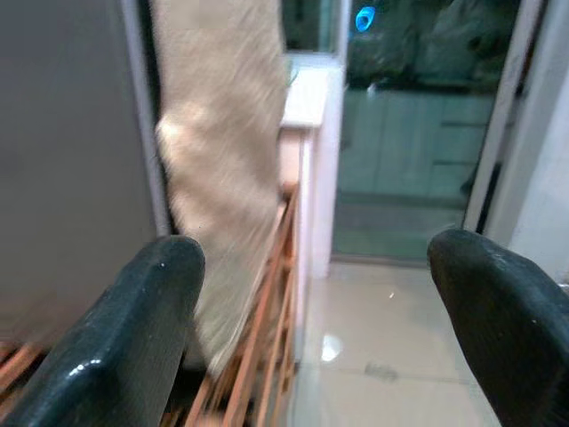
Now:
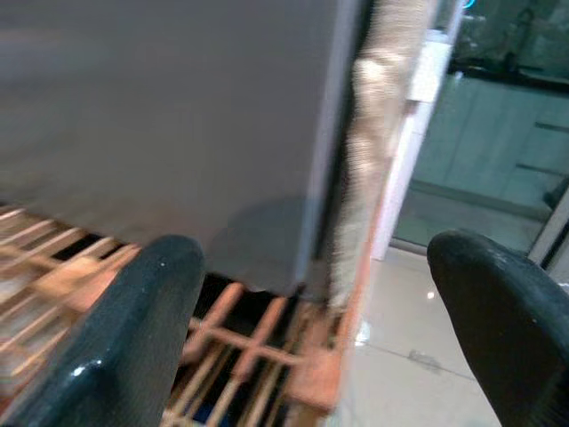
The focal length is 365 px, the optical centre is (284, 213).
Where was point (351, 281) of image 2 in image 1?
[231, 337]
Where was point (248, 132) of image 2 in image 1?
[73, 207]
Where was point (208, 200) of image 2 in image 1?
[56, 282]
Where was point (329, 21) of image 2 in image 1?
[116, 88]
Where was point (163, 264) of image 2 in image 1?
on the gripper
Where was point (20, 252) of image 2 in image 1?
out of view
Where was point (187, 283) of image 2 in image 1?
on the gripper
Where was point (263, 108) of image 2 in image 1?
[80, 181]
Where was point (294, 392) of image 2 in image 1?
out of view
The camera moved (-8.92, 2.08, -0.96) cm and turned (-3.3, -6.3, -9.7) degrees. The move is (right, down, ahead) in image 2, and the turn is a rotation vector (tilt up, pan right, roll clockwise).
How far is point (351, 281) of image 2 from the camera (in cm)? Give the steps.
Same point in image 1: (231, 337)
Lens distortion: small
With the camera's turn undone = (231, 337) rotated by (3.3, 6.3, 9.7) degrees = (254, 306)
Parallax in x = 254 - 351 = -97 px
Pixels from centre = 254 - 284 = -30 px
Depth = (focal length * move right - pixels from centre * move ahead) / parallax = (365 * (-8.92) - (-30) * (-0.96)) / (-97) = (-3255.8 - 28.8) / (-97) = -3284.6 / (-97) = 33.9 cm
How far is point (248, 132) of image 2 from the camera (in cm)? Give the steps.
Same point in image 1: (73, 207)
Lens distortion: small
With the camera's turn undone = (73, 207) rotated by (3.3, 6.3, 9.7) degrees = (128, 156)
Parallax in x = 128 - 248 = -120 px
Pixels from centre = 128 - 284 = -156 px
Depth = (focal length * move right - pixels from centre * move ahead) / parallax = (365 * (-8.92) - (-156) * (-0.96)) / (-120) = (-3255.8 - 149.76) / (-120) = -3405.56 / (-120) = 28.4 cm
